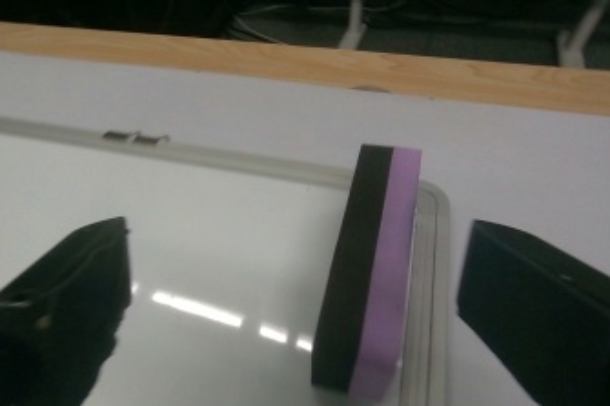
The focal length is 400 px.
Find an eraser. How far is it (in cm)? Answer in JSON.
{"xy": [370, 274], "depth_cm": 14.6}
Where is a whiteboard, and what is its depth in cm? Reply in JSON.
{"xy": [6, 199], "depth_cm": 26.2}
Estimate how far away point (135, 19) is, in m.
1.597
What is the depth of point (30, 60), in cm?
40.6
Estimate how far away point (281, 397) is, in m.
0.169
